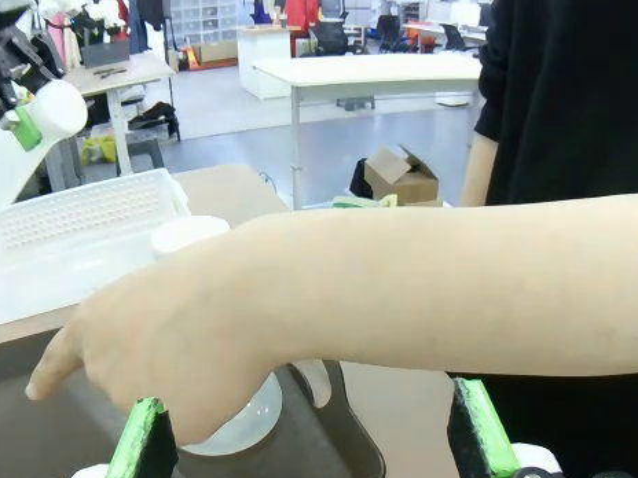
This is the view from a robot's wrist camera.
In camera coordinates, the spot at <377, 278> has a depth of 17.3 centimetres.
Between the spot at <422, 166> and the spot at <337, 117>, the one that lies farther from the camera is the spot at <337, 117>.
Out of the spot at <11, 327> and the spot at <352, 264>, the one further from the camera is the spot at <11, 327>.
